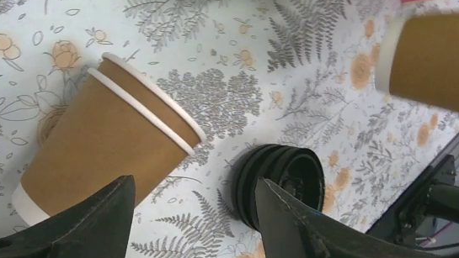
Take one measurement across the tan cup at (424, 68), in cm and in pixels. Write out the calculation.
Actual size ≈ 6.3 cm
Edge pixels: (424, 16), (424, 102)
Size in the image = 102 − 16 = 86 px
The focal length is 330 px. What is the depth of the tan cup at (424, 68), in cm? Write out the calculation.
Distance = focal length × actual size / size in the image = 330 × 6.3 / 86 = 24.2 cm
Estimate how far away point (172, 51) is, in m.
0.275
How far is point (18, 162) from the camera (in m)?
0.225
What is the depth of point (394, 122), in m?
0.489
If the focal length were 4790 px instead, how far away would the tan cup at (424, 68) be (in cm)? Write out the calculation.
Distance = focal length × actual size / size in the image = 4790 × 6.3 / 86 = 350.9 cm
